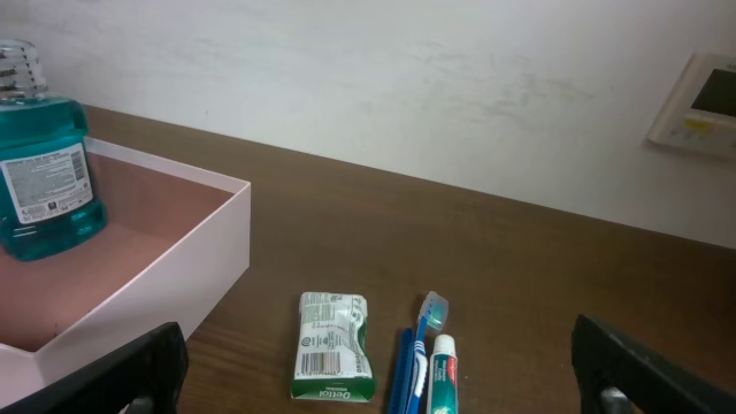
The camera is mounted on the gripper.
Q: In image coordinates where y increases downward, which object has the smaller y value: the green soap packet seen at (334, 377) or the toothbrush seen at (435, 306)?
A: the toothbrush
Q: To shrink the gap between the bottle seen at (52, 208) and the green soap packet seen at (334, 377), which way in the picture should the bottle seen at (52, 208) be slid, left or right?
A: right
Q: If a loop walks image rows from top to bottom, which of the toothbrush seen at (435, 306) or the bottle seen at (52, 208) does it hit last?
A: the toothbrush
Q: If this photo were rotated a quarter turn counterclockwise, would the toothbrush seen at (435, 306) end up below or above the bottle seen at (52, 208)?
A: above
